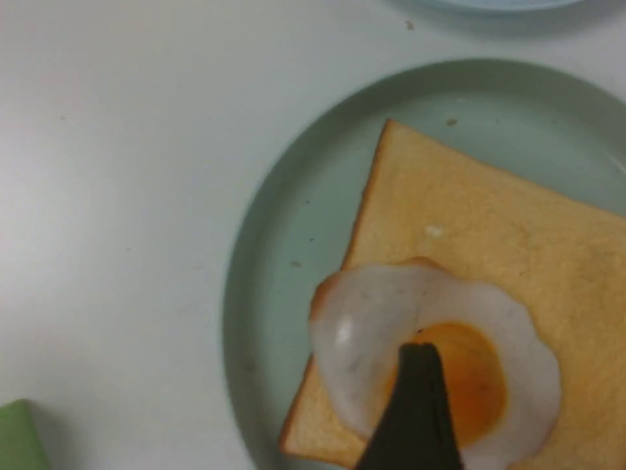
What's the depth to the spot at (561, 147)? Around 0.220 m.
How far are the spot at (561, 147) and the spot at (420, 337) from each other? Roughly 0.095 m in a straight line.
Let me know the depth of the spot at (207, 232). Roughly 0.209 m.
